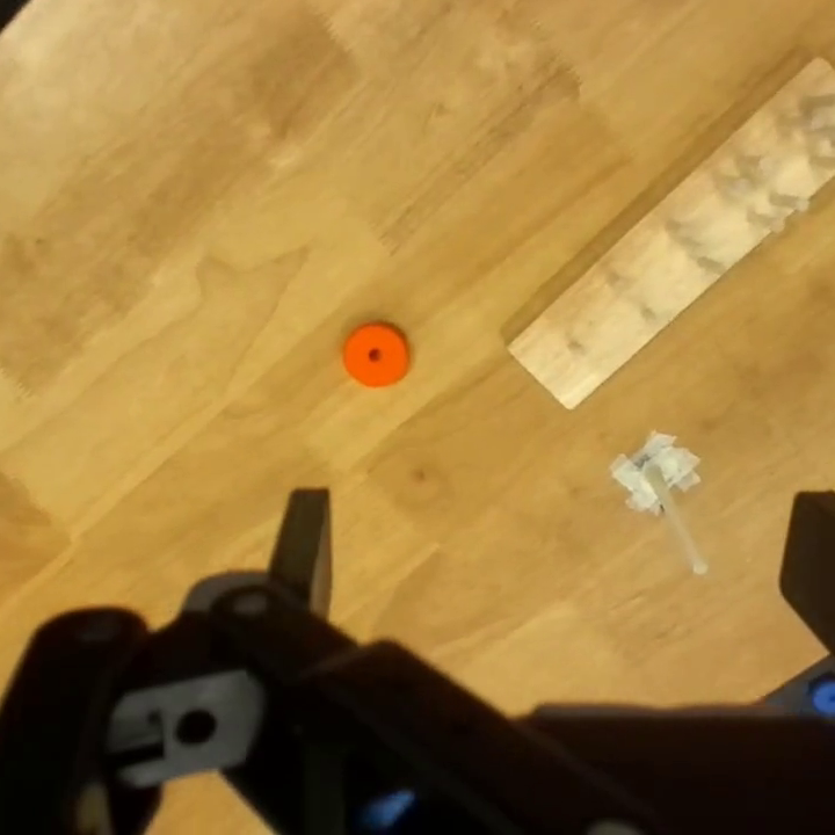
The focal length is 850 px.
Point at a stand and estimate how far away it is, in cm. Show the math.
Position in the image: (696, 232)
Endpoints: (661, 199), (726, 271)
Size in the image = sqrt((726 - 661)^2 + (271 - 199)^2) = 97 px
Real size: about 5.4 cm
Depth = focal length * real size / size in the image = 850 * 5.4 / 97 = 47.3 cm
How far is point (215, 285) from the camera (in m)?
0.482
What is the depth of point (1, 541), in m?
0.537
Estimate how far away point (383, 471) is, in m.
0.516
